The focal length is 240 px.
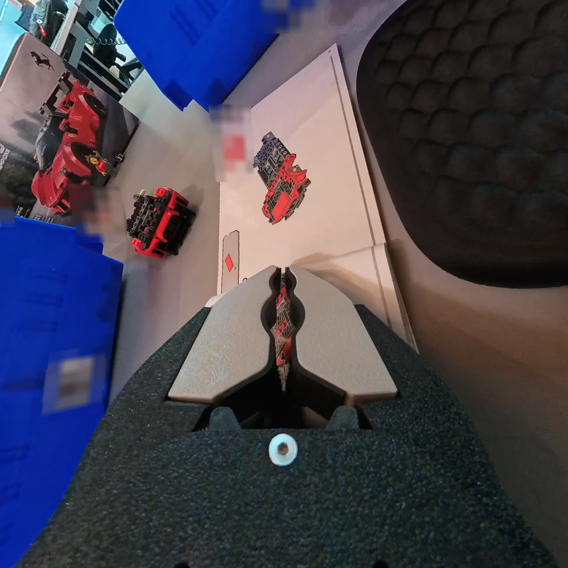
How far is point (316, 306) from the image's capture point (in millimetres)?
95

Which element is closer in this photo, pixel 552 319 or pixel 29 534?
pixel 552 319

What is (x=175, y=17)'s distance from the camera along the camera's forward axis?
0.648 feet

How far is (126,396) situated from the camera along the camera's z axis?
64mm

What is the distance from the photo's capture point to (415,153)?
11.3cm

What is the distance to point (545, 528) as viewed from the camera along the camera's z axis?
0.075 metres

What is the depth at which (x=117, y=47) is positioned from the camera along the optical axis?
2.846 m

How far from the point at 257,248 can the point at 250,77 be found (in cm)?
20.7

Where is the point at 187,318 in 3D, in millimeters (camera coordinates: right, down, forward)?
(-82, 29, 203)

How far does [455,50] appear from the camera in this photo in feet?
0.374

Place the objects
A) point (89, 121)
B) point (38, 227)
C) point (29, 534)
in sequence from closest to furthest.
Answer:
1. point (29, 534)
2. point (38, 227)
3. point (89, 121)

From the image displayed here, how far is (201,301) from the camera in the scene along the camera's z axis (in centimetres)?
19.8

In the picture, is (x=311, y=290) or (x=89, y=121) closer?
(x=311, y=290)

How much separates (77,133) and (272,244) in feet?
1.418

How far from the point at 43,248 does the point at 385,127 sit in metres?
0.289

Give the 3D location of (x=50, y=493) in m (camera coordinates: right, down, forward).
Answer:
(-0.176, 0.158, 0.180)

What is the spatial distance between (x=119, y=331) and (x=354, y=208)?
10.63 inches

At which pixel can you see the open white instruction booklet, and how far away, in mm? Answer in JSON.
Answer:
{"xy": [295, 129], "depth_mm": 190}
